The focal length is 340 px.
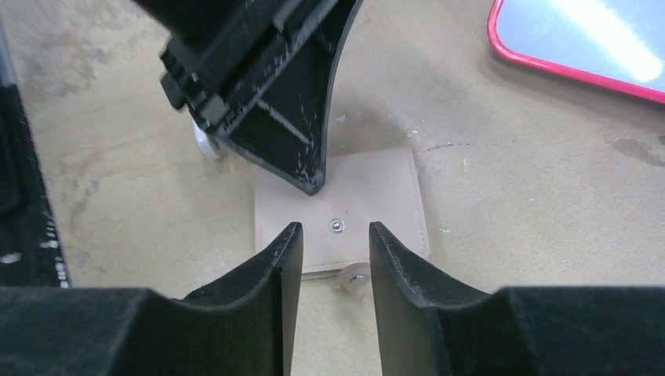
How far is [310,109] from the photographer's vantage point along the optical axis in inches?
6.75

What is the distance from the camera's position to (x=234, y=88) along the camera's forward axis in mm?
129

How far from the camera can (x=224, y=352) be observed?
5.6 centimetres

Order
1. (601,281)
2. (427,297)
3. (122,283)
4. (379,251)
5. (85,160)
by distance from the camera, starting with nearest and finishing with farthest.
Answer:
(427,297), (379,251), (601,281), (122,283), (85,160)

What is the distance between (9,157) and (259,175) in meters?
0.210

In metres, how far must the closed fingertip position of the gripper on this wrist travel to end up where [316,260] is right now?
0.063

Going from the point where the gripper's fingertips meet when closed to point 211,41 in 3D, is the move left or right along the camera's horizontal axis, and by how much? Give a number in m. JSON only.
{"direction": "left", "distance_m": 0.044}

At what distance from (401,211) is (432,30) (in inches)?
6.12

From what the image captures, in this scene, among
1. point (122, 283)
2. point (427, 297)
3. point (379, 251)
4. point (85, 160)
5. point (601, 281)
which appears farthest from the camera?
point (85, 160)

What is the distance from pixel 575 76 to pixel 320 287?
8.31 inches

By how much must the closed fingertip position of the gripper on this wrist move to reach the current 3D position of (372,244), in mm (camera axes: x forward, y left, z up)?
(-15, -15, -5)

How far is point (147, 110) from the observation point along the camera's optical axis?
27.7cm

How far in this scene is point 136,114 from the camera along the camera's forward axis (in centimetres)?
27.8

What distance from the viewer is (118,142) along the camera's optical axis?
0.271 meters

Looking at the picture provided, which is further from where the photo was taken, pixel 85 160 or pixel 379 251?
pixel 85 160

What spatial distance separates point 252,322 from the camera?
6.3 centimetres

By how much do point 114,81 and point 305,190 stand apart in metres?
0.222

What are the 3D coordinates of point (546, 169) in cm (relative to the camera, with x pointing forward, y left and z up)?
(22.0, -13.5, 1.6)

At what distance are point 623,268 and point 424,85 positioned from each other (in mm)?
169

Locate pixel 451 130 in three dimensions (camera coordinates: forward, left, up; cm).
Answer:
(23.7, -7.8, 4.4)

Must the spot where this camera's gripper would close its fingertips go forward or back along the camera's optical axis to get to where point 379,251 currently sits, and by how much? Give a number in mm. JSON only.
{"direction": "back", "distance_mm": 38}

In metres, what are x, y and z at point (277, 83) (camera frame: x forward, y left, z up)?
(0.153, 0.027, 0.050)

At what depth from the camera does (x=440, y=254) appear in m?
0.211

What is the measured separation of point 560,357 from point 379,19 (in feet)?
0.962

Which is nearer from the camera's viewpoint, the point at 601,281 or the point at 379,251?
the point at 379,251

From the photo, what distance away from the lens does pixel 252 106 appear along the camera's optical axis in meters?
0.137

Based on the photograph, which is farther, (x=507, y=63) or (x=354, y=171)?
(x=507, y=63)
